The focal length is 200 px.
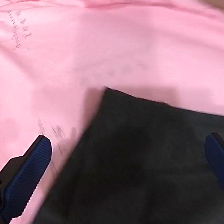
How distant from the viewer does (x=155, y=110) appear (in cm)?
18.3

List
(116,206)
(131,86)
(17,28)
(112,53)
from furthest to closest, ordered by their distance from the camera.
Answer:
(17,28) → (112,53) → (131,86) → (116,206)

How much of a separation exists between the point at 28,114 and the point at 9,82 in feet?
0.205

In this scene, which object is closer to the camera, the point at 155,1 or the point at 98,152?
the point at 98,152

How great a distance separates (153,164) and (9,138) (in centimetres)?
14.3

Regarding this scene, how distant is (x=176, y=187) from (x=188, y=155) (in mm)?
29

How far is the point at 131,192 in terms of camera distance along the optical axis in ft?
0.499

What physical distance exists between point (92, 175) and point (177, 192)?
0.231 feet

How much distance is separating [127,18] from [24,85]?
0.544 ft

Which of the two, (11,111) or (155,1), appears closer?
(11,111)

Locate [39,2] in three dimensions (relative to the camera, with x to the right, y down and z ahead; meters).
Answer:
(-0.139, -0.196, 0.319)

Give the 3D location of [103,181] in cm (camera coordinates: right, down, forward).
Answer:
(-0.7, 5.7, 15.9)

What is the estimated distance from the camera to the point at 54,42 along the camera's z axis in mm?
258

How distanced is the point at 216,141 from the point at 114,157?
91 mm

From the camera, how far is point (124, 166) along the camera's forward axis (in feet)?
0.536

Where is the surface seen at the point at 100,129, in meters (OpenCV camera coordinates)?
(-0.010, 0.016, 0.183)

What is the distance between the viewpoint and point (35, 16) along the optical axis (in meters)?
0.301

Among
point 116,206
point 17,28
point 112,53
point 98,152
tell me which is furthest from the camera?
point 17,28

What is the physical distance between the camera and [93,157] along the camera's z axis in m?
0.171

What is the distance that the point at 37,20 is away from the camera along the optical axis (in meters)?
0.293

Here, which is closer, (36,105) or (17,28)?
(36,105)

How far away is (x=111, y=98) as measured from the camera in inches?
7.73

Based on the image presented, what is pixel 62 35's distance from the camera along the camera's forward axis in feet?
0.864
